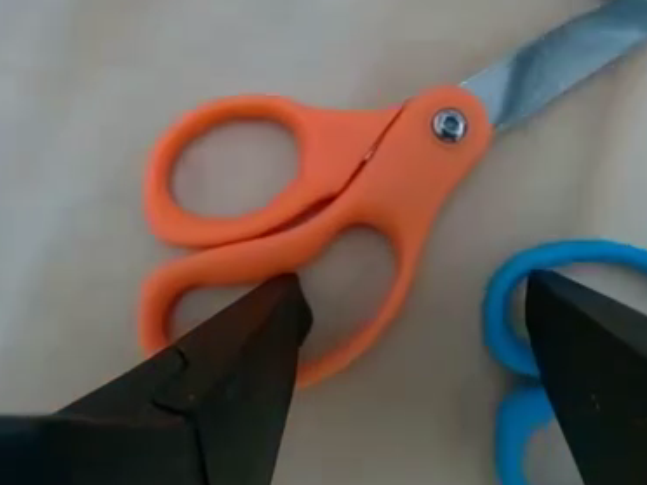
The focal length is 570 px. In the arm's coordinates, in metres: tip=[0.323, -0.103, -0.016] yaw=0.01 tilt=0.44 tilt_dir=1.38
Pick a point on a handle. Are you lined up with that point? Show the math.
Handle: pixel (336, 134)
Going straight down, the gripper lands at: (406, 289)
Error right in the picture: about -0.014 m
Error up in the picture: about 0.029 m
Picture right, in the arm's axes = (cos(yaw), sin(yaw)) = (cos(0.01), sin(0.01)) = (1.000, 0.010)
Picture up, in the arm's axes = (-sin(yaw), cos(yaw)) = (-0.010, 1.000)
Move = error right * picture right + error up * picture up = -0.014 * (1.000, 0.010) + 0.029 * (-0.010, 1.000) = (-0.014, 0.029) m
New position = tip + move = (0.323, -0.103) + (-0.014, 0.029) = (0.309, -0.074) m
Length of the move = sqrt((-0.014)^2 + 0.029^2) = 0.032 m
Lined up (within 0.02 m)? 0.032 >= 0.02, so no
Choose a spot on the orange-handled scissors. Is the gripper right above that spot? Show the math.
Orange-handled scissors: pixel (386, 159)
Going straight down, the gripper lands at: (406, 289)
Error right in the picture: about -0.005 m
Error up in the picture: about 0.024 m
Picture right, in the arm's axes = (cos(yaw), sin(yaw)) = (cos(0.01), sin(0.01)) = (1.000, 0.010)
Picture up, in the arm's axes = (-sin(yaw), cos(yaw)) = (-0.010, 1.000)
Move = error right * picture right + error up * picture up = -0.005 * (1.000, 0.010) + 0.024 * (-0.010, 1.000) = (-0.005, 0.024) m
New position = tip + move = (0.323, -0.103) + (-0.005, 0.024) = (0.318, -0.079) m
Length of the move = sqrt((-0.005)^2 + 0.024^2) = 0.025 m
Lined up (within 0.02 m)? 0.025 >= 0.02, so no
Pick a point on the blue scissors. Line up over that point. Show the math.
Blue scissors: pixel (526, 414)
Going straight down, the gripper lands at: (406, 289)
Error right in the picture: about 0.020 m
Error up in the picture: about -0.021 m
Picture right, in the arm's axes = (cos(yaw), sin(yaw)) = (cos(0.01), sin(0.01)) = (1.000, 0.010)
Picture up, in the arm's axes = (-sin(yaw), cos(yaw)) = (-0.010, 1.000)
Move = error right * picture right + error up * picture up = 0.020 * (1.000, 0.010) + (-0.021) * (-0.010, 1.000) = (0.020, -0.021) m
New position = tip + move = (0.323, -0.103) + (0.020, -0.021) = (0.343, -0.124) m
Length of the move = sqrt(0.020^2 + (-0.021)^2) = 0.029 m
Lined up to begin with (within 0.02 m)? 0.029 >= 0.02, so no
